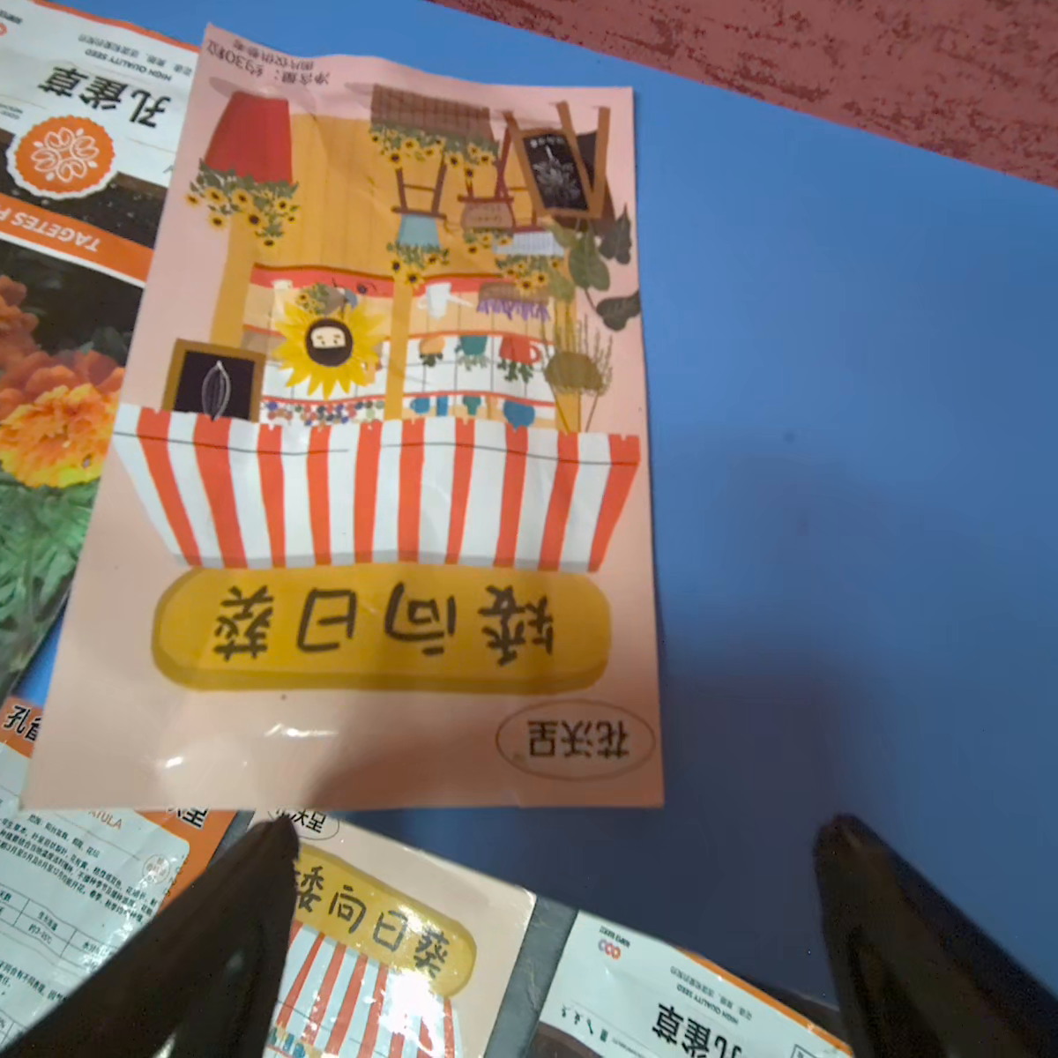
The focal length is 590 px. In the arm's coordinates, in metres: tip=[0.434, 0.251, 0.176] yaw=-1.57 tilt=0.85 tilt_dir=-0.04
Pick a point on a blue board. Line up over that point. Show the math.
Blue board: pixel (1030, 428)
Where the gripper would land: (545, 844)
Error right in the image ≈ 0.116 m
Error up in the image ≈ 0.085 m
Image right, in the arm's axes = (cos(yaw), sin(yaw)) = (cos(-1.57), sin(-1.57)) = (0.001, -1.000)
Image up, in the arm's axes = (-sin(yaw), cos(yaw)) = (1.000, 0.001)
Move = error right × image right + error up × image up = 0.116 × (0.001, -1.000) + 0.085 × (1.000, 0.001) = (0.085, -0.116) m
Target = tip + move = (0.434, 0.251) + (0.085, -0.116) = (0.519, 0.135) m
Distance to move = √(0.085² + (-0.116)²) = 0.144 m
Already lined up (within 0.02 m)? 0.144 ≥ 0.02, so no
